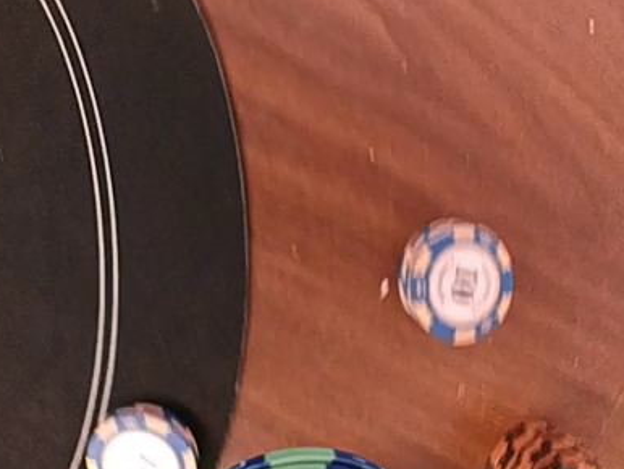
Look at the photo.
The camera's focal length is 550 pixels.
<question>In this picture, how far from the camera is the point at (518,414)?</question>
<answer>8.3 inches</answer>
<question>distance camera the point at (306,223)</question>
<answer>7.7 inches</answer>
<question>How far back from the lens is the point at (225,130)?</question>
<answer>7.4 inches</answer>
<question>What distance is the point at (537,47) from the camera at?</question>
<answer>8.2 inches</answer>
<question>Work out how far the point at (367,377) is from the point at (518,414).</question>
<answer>2.7 inches</answer>
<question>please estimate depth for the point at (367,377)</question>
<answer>7.9 inches</answer>
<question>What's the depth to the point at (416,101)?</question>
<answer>7.9 inches</answer>
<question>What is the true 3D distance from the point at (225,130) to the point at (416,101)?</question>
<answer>2.8 inches</answer>
